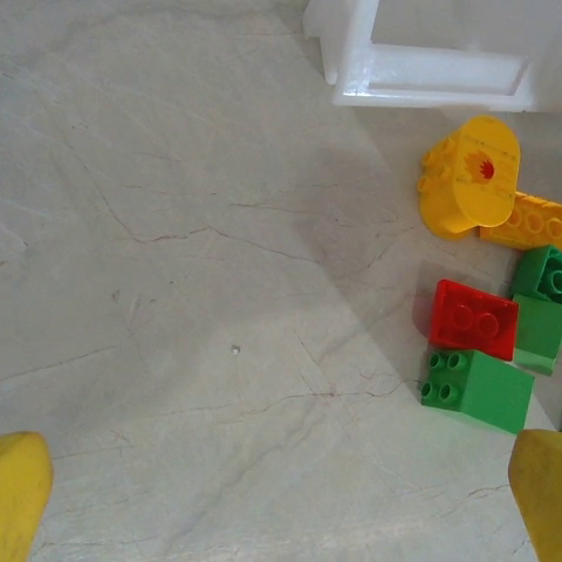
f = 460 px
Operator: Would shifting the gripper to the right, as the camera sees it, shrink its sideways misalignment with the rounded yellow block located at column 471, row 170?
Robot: yes
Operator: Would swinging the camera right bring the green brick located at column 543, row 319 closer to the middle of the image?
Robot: yes
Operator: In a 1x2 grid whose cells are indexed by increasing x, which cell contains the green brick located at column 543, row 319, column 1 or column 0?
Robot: column 1
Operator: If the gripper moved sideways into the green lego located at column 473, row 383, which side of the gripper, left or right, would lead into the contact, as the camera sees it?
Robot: right
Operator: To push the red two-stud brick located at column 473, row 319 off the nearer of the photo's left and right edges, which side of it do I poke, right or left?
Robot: left
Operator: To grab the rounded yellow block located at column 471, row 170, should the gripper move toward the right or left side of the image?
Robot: right
